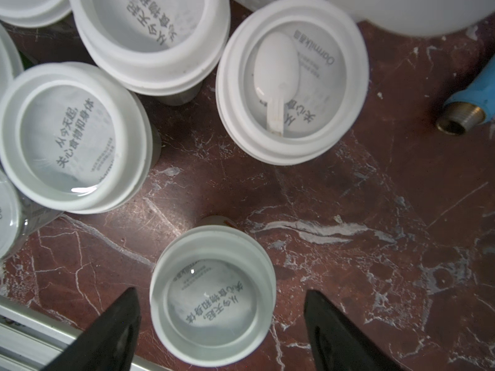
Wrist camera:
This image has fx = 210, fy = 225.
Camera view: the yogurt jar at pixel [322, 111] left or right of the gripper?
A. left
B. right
B. right
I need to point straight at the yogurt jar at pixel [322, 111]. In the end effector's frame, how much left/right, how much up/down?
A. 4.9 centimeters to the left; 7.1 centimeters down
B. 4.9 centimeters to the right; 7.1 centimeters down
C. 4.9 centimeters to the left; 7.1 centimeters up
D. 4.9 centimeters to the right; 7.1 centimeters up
D. 4.9 centimeters to the right; 7.1 centimeters up
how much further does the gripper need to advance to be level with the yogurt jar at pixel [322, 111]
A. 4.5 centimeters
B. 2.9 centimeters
A. 4.5 centimeters
